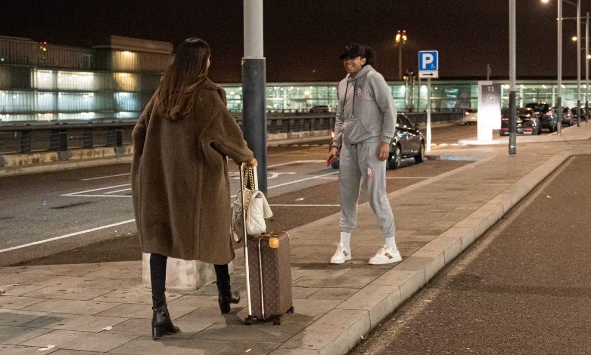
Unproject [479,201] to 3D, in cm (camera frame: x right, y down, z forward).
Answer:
(270, 35, 1131)

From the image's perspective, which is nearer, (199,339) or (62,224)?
(199,339)

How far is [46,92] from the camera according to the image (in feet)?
215

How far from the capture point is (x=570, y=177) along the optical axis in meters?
16.7

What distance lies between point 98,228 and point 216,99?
6.29 metres

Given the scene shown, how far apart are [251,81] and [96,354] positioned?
2858mm

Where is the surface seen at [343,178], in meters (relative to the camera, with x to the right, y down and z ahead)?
(0.42, 0.01, 6.87)

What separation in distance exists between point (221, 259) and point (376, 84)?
8.14 ft

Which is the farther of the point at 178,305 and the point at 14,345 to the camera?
the point at 178,305

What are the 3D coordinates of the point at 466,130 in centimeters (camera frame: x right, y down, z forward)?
(1203, -330, 5409)

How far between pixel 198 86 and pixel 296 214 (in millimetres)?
7172

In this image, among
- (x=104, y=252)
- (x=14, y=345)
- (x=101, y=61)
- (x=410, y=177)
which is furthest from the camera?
(x=101, y=61)

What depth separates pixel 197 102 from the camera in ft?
15.7

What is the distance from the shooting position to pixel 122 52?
7694 centimetres

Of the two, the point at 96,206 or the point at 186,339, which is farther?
the point at 96,206

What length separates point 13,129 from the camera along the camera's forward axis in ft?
73.2

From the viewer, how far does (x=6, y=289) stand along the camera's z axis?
20.5ft

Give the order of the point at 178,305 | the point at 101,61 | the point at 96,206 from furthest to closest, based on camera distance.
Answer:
the point at 101,61 → the point at 96,206 → the point at 178,305

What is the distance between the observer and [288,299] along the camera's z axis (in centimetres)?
509

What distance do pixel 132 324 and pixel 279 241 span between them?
43.6 inches

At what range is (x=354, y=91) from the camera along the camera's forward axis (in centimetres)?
674

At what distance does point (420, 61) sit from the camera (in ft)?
81.0

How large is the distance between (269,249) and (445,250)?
2968 millimetres
